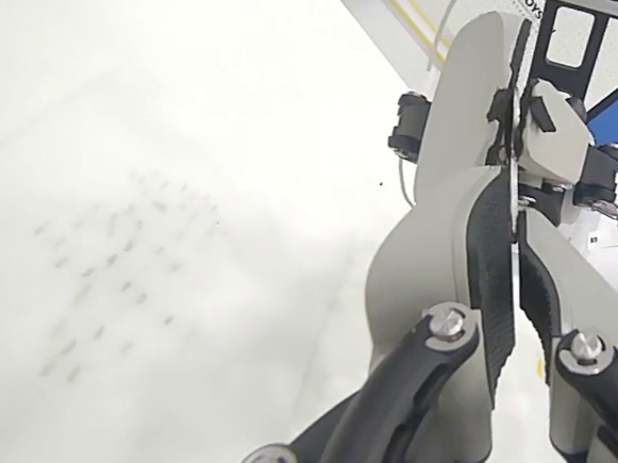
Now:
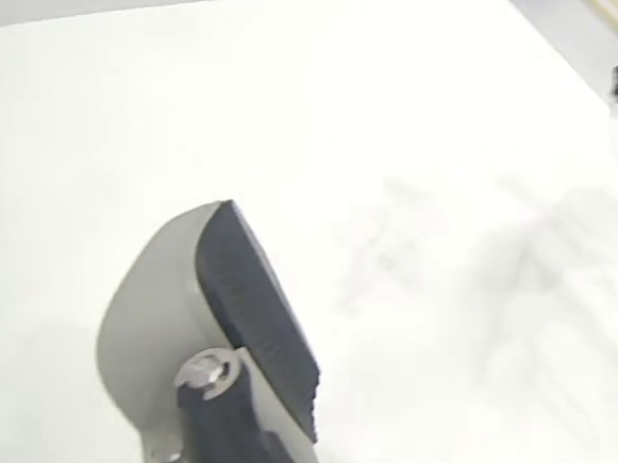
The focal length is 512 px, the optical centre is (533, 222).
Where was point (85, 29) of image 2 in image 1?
out of view
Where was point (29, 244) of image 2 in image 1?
out of view
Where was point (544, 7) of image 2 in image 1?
[348, 10]
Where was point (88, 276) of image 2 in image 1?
out of view
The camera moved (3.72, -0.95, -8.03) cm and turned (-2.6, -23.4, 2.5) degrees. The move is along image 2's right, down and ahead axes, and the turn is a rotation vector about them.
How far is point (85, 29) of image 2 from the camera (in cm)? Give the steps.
Match in image 1: out of view, so can't triangulate
Depth by eye: about 36.2 cm
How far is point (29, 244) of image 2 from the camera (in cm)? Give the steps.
Match in image 1: out of view, so can't triangulate
Depth by eye: about 27.1 cm
